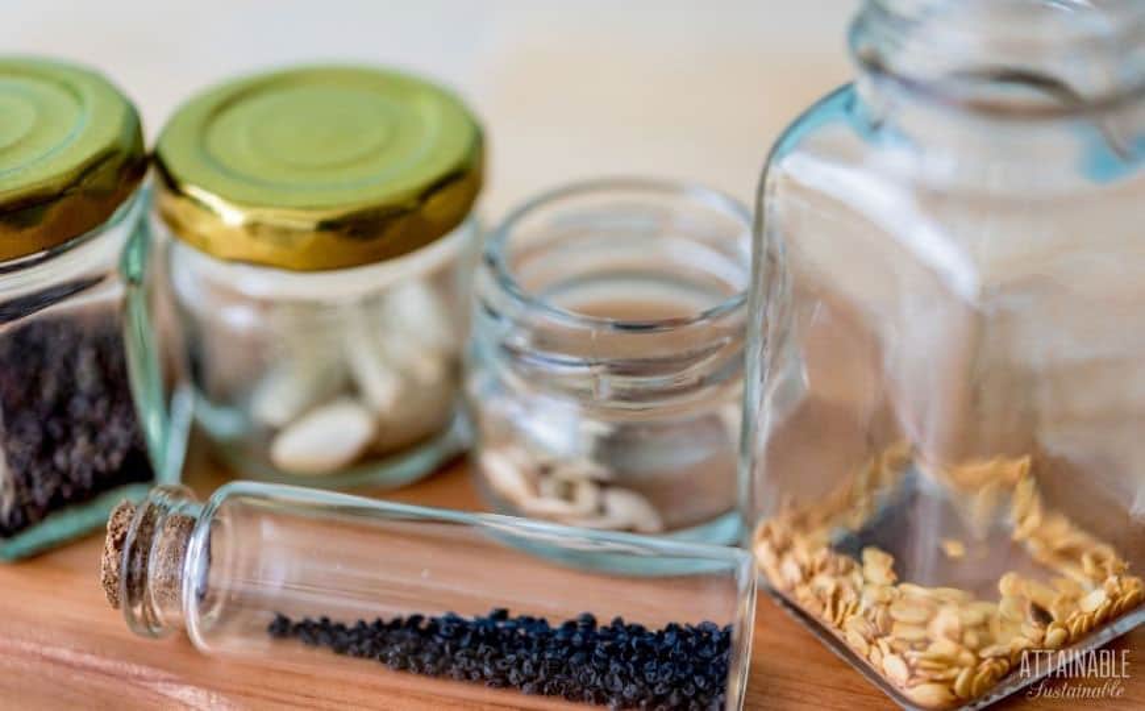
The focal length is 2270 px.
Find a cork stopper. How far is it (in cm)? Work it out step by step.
Position in the image: (146, 556)
Opposite edges: (141, 598), (148, 504)
Span in pixels = √((148 - 141)² + (598 - 504)²) = 94 px
True span ≈ 1.2 cm
Depth = focal length · true span / span in pixels = 2270 · 1.2 / 94 = 29.0 cm
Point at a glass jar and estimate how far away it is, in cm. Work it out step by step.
Position in the image: (323, 269)
Opposite edges: (307, 67), (334, 486)
Span in pixels = √((334 - 307)² + (486 - 67)²) = 420 px
True span ≈ 5.9 cm
Depth = focal length · true span / span in pixels = 2270 · 5.9 / 420 = 31.9 cm
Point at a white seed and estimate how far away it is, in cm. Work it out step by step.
Position in the image: (324, 439)
Opposite edges: (271, 461), (373, 416)
Span in pixels = √((373 - 271)² + (461 - 416)²) = 111 px
True span ≈ 1.6 cm
Depth = focal length · true span / span in pixels = 2270 · 1.6 / 111 = 32.7 cm
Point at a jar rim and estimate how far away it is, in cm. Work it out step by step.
Position in the image: (607, 187)
Opposite edges: (483, 258), (749, 240)
Span in pixels = √((749 - 483)² + (258 - 240)²) = 267 px
True span ≈ 3.7 cm
Depth = focal length · true span / span in pixels = 2270 · 3.7 / 267 = 31.5 cm
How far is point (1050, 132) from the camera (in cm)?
26.2
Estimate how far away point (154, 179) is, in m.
0.314
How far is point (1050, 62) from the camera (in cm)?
26.0
